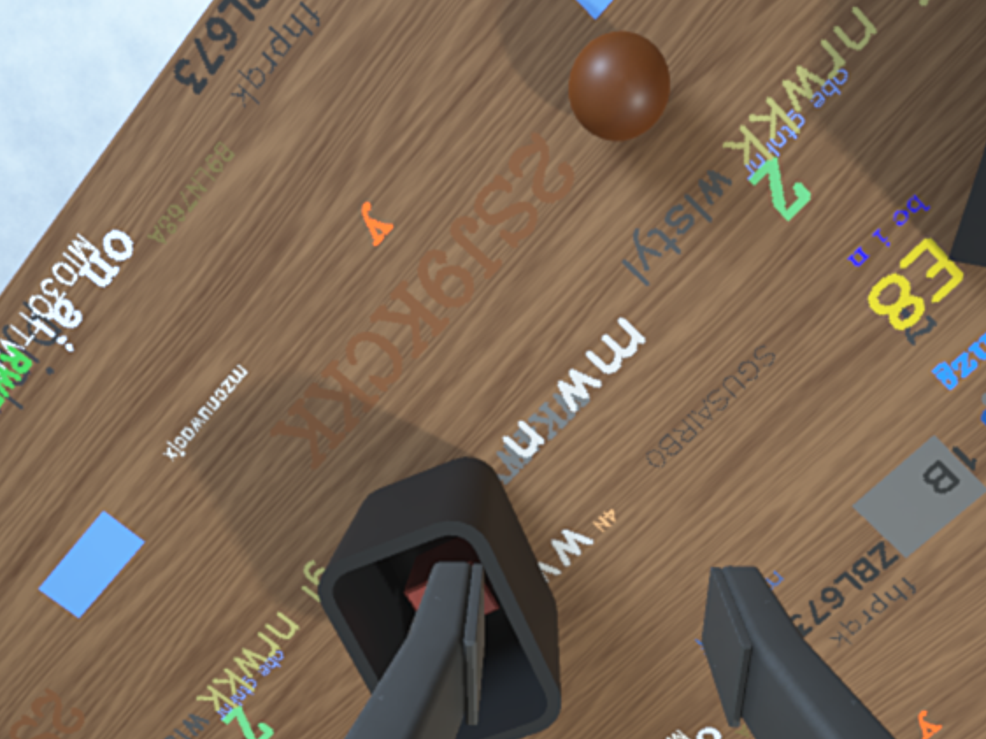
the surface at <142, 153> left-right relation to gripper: Left
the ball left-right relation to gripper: Right
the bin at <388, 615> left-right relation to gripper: Left
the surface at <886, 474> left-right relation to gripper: Right
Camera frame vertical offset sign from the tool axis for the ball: Up
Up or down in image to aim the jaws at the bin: Down
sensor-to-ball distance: 26 centimetres
